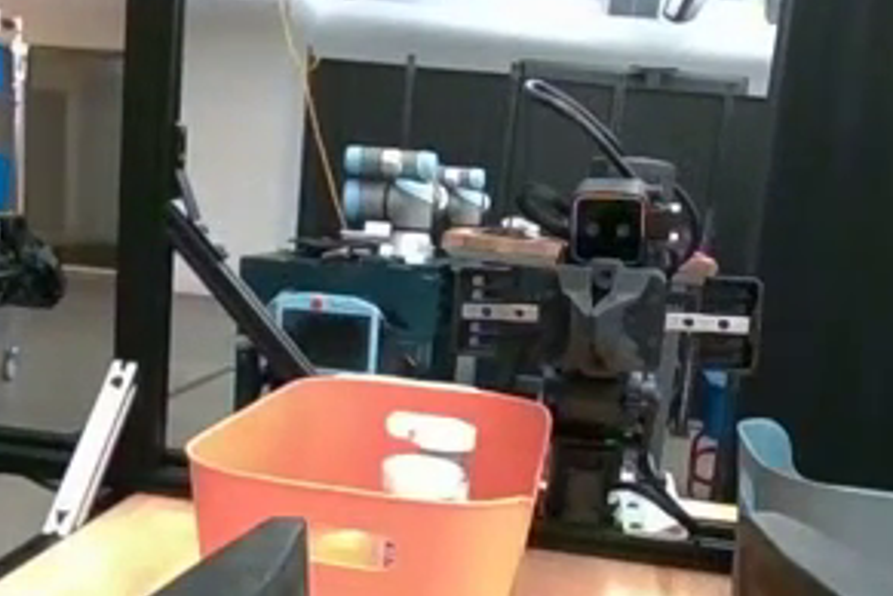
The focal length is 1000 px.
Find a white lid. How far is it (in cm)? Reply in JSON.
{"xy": [415, 428], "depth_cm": 74.1}
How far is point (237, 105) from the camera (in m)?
5.16
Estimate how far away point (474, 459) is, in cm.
73.2
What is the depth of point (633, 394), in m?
0.73
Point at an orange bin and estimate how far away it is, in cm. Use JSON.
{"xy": [415, 560], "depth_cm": 48.1}
